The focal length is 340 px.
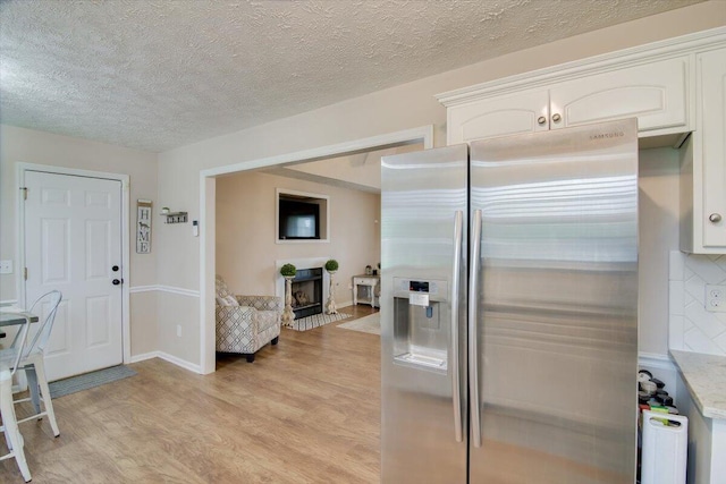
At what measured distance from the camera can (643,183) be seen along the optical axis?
1676 mm

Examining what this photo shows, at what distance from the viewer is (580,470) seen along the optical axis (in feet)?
3.92

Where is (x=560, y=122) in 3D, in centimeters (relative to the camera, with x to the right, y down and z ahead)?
(88, -53, 154)

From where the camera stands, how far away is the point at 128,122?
314cm

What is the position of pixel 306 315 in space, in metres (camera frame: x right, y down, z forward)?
(-1.04, 1.36, 6.38)

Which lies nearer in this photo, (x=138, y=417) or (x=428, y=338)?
(x=428, y=338)

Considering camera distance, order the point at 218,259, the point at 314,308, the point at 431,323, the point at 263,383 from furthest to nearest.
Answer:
the point at 314,308
the point at 218,259
the point at 263,383
the point at 431,323

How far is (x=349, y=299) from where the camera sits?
24.8 feet

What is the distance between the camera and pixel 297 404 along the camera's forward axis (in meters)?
3.08

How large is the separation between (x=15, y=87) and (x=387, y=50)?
2.59 m

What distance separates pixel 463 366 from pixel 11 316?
3029 mm

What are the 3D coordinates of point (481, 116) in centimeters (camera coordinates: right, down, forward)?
(59, -63, 173)

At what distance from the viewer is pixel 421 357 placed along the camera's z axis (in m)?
1.60

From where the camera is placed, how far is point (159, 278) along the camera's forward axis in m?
4.24

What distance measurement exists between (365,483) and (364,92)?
255 cm

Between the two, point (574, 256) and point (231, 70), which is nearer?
point (574, 256)

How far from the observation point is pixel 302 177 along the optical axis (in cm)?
550

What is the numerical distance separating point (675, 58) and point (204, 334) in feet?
13.7

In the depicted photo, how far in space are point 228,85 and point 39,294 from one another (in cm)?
295

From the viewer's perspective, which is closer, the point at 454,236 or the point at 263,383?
the point at 454,236

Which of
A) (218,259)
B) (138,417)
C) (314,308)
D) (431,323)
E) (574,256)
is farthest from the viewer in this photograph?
(314,308)

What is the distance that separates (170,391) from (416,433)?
278cm

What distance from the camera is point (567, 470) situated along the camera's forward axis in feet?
3.98
